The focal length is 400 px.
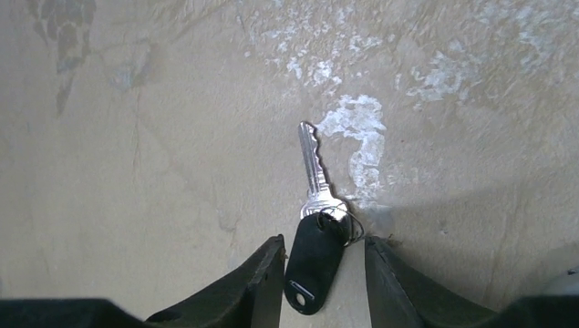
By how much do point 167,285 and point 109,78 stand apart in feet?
0.427

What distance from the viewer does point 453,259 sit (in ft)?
0.431

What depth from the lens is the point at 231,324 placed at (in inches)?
2.90

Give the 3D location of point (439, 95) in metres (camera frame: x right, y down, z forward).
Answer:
(0.051, -0.023, 0.130)

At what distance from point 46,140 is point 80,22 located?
0.101 meters

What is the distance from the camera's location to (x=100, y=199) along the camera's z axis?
0.908 ft

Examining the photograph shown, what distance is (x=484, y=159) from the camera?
0.122 m

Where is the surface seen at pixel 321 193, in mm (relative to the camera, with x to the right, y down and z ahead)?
(14, 12, 163)

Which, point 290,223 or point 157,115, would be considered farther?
point 157,115

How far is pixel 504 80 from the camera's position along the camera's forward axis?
117 mm

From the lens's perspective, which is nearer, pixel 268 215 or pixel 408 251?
pixel 408 251

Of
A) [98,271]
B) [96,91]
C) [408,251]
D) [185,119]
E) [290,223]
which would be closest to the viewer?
[408,251]

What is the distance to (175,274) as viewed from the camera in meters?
0.233

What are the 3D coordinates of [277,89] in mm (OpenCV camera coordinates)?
(-5, -32, 173)

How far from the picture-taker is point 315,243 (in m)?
0.158

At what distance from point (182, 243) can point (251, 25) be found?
4.82 inches

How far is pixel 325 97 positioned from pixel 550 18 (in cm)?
8.1

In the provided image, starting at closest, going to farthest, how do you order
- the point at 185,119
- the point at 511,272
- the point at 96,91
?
the point at 511,272, the point at 185,119, the point at 96,91

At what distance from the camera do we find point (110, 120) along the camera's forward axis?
10.22 inches

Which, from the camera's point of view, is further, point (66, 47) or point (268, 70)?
point (66, 47)

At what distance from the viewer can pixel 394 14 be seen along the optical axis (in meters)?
0.137

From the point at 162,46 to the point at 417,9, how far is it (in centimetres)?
14.2
